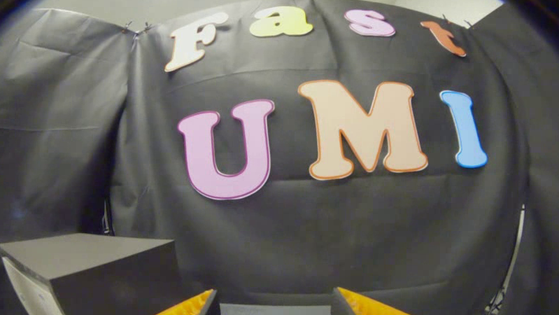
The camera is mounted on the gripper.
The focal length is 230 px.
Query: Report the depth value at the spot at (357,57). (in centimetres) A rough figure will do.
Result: 48 centimetres
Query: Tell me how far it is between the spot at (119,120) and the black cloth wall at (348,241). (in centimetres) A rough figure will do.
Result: 74 centimetres
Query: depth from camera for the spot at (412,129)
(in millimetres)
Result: 423 millimetres
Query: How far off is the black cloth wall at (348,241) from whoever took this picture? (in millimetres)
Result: 418 millimetres
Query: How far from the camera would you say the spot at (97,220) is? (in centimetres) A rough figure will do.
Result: 51 centimetres
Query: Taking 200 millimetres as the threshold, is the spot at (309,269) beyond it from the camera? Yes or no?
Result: yes
